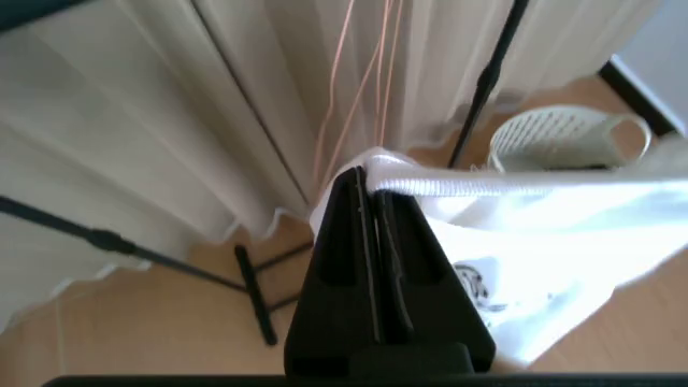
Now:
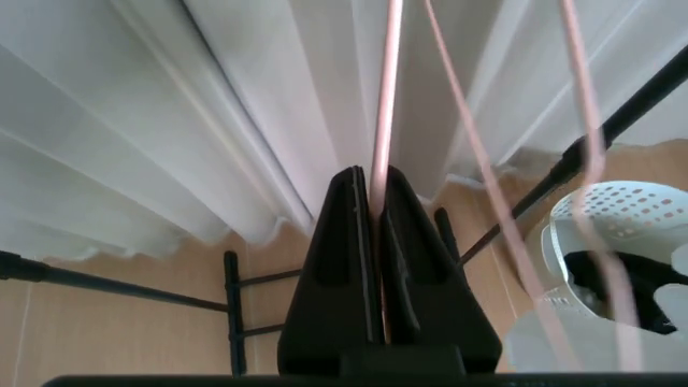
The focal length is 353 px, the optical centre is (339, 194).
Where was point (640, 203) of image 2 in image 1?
[555, 125]
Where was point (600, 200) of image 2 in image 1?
[527, 130]
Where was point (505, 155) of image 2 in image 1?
[449, 112]
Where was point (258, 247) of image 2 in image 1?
[263, 238]
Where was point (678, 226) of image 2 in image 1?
[585, 136]
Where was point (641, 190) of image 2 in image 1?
[552, 114]
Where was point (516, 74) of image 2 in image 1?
[439, 43]
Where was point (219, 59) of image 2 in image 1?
[230, 66]
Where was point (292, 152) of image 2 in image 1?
[284, 135]
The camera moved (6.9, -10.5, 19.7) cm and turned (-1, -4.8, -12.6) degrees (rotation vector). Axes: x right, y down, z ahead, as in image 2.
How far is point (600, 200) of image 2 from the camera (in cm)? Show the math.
Same point in image 1: (527, 130)
Lens distortion: small
With the camera's turn undone = (527, 130) rotated by (1, 4.8, 12.6) degrees = (578, 168)
Shift in y = 168 - 200 = -32 px
Pixels from centre = 168 - 194 = -26 px
Depth = (focal length * move down - pixels from centre * move ahead) / shift = (353 * (-10.5) - (-26) * 19.7) / (-32) = (-3706.5 - (-512.2)) / (-32) = -3194.3 / (-32) = 99.8 cm
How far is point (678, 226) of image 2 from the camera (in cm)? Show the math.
Same point in image 1: (585, 136)
Lens distortion: too large to triangulate
Depth: about 91.8 cm
